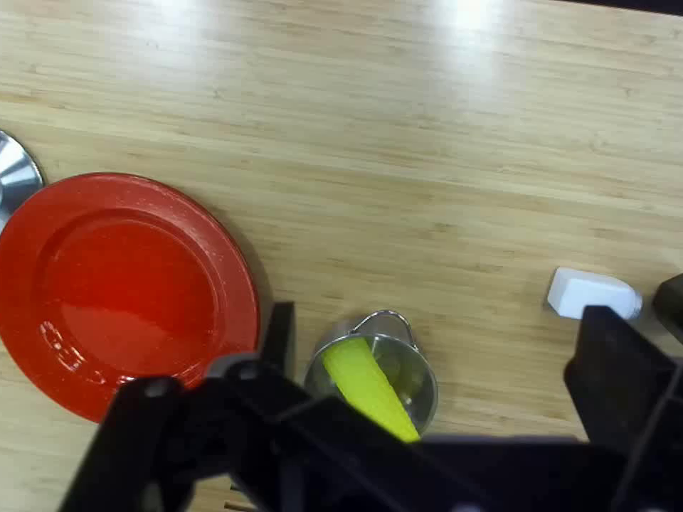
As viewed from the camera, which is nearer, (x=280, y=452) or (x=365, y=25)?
(x=280, y=452)

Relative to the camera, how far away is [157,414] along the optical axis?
3.90 inches

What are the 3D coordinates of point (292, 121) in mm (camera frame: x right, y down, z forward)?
(-42, -114, 445)

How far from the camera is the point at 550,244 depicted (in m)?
0.461

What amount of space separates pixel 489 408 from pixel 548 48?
1.093ft

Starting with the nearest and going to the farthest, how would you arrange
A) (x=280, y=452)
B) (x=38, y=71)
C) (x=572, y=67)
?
(x=280, y=452), (x=572, y=67), (x=38, y=71)

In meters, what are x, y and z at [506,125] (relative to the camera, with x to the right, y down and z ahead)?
(0.138, -0.109, 0.434)

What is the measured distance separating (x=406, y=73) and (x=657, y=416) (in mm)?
378

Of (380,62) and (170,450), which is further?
(380,62)

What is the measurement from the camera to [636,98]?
421 mm

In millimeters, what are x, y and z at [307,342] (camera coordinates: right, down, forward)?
(-33, 84, 507)

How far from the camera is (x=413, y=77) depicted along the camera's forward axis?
0.428 m

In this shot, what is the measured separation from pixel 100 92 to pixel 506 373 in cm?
44.9

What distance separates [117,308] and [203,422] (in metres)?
0.426

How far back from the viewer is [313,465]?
9.0 cm

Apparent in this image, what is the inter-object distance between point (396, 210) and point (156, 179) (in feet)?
0.707

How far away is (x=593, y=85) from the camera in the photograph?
0.421 meters

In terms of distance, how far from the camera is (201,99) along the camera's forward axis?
445mm

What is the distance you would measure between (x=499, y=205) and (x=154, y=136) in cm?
30.7

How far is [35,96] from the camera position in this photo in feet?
1.487

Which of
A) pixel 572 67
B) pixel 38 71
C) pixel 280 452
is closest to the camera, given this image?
pixel 280 452

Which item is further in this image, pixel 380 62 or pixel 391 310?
pixel 391 310

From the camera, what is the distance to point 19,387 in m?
0.547
